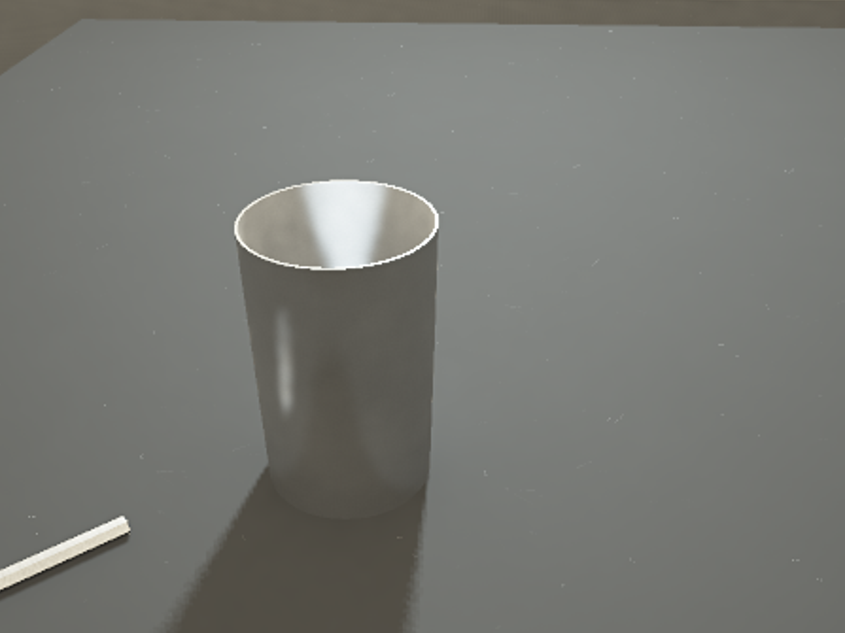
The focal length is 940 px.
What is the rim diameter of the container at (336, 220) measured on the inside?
0.08 meters
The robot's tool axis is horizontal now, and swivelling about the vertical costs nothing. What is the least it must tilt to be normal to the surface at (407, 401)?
1°
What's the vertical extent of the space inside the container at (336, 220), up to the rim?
0.13 meters
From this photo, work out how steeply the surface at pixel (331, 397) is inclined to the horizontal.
89°
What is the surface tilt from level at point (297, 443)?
89°
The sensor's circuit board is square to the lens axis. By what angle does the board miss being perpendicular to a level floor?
31°
